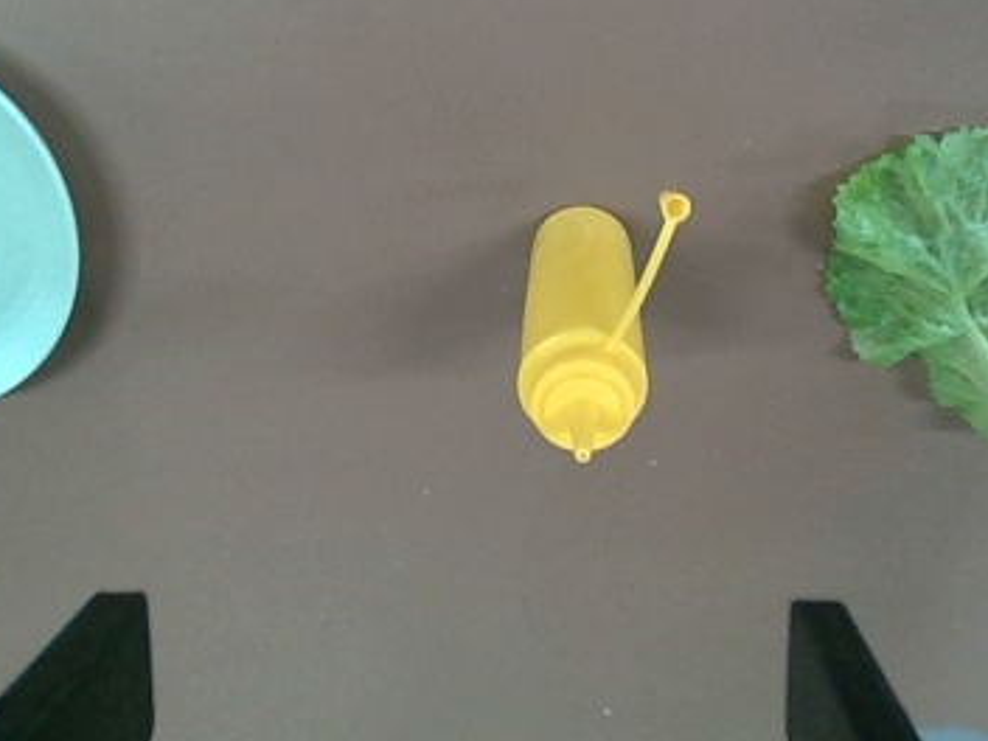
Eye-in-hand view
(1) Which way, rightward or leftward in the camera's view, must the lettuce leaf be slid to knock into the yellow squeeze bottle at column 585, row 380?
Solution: leftward
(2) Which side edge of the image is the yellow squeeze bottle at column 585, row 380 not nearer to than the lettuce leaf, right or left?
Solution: right
